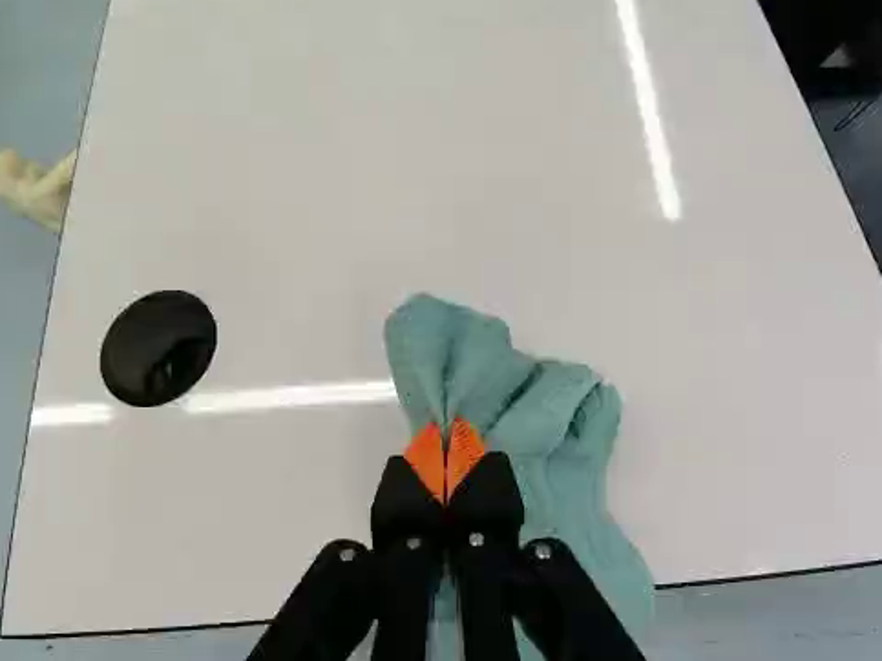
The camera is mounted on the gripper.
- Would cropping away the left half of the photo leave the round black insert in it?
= no
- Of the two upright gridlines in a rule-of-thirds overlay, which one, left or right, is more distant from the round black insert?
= right
